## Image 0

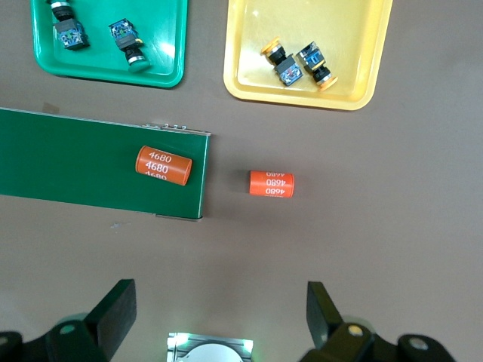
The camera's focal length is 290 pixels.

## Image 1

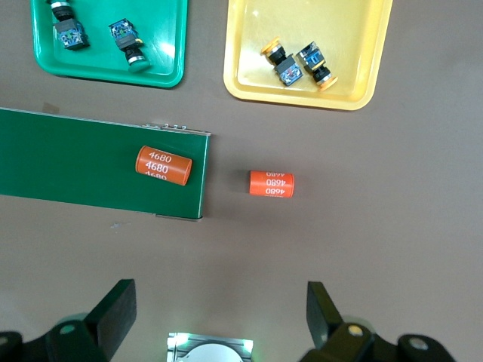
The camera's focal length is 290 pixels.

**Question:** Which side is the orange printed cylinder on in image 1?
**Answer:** Left.

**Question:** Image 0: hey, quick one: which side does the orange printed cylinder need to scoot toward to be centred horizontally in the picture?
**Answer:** Right.

